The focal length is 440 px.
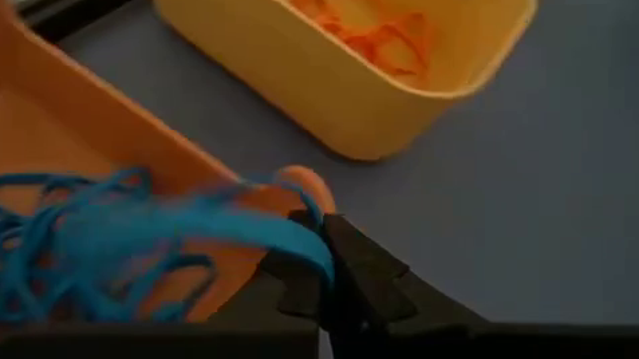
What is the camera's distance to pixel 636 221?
0.29 metres

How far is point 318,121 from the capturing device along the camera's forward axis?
0.23m

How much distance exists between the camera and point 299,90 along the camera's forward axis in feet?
0.73

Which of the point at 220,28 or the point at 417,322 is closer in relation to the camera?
the point at 417,322

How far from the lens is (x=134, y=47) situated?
0.817 ft

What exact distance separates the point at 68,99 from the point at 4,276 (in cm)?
8.1

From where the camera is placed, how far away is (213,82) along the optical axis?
253mm

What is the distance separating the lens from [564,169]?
0.30m

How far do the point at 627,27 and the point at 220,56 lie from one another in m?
0.38

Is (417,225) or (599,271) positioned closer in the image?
(417,225)

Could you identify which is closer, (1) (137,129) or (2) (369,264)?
(2) (369,264)

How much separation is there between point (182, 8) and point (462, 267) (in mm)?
210

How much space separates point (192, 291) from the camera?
0.19m

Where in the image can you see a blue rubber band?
[253, 223]

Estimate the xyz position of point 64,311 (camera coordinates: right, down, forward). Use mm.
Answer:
(-100, 52, 164)

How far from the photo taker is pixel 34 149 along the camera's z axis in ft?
0.65

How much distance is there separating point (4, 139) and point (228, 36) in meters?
0.12

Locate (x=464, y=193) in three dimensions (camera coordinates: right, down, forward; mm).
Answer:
(84, 8, 263)
